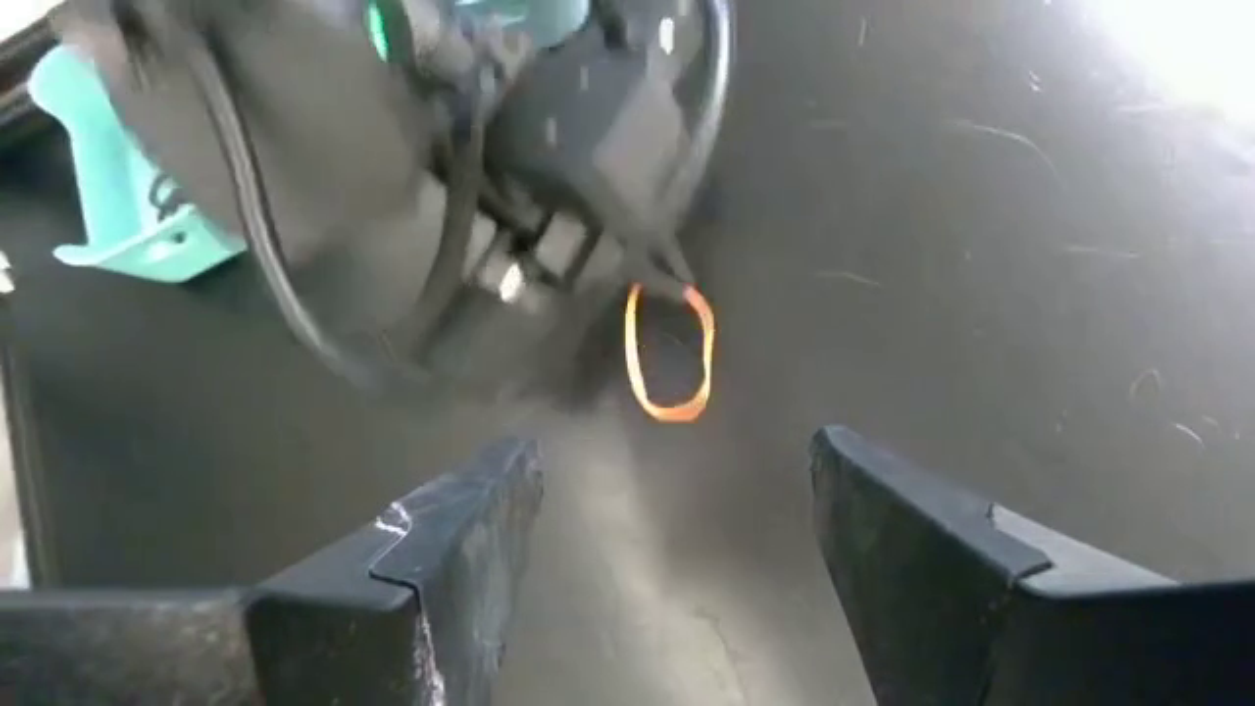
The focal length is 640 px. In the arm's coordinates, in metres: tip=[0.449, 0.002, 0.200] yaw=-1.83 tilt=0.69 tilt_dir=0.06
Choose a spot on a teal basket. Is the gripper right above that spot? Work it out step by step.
Teal basket: at (159, 246)
Where the gripper would land: (758, 511)
Gap right in the picture ~ -0.310 m
Gap up in the picture ~ 0.139 m
Picture right, in the arm's axes = (cos(yaw), sin(yaw)) = (cos(-1.83), sin(-1.83)) = (-0.256, -0.967)
Picture up, in the arm's axes = (-sin(yaw), cos(yaw)) = (0.967, -0.256)
Move = gap right * picture right + gap up * picture up = -0.310 * (-0.256, -0.967) + 0.139 * (0.967, -0.256) = (0.214, 0.264) m
Target = tip + move = (0.449, 0.002) + (0.214, 0.264) = (0.663, 0.266) m
Length of the move = sqrt(0.214**2 + 0.264**2) = 0.340 m
Lined up (within 0.02 m)? 0.340 >= 0.02, so no
